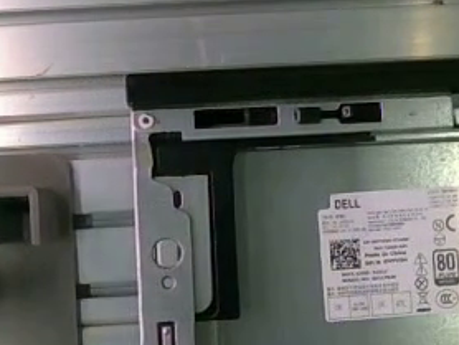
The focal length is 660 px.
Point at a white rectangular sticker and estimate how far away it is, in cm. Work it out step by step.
Position in the image: (435, 250)
Edge pixels: (429, 188), (438, 312)
Apparent span = √((438 - 429)² + (312 - 188)²) = 124 px
Physical span ≈ 4.1 cm
Depth = focal length · physical span / apparent span = 660 · 4.1 / 124 = 21.8 cm
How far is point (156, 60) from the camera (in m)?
0.378
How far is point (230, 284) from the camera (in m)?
0.205
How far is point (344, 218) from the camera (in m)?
0.218
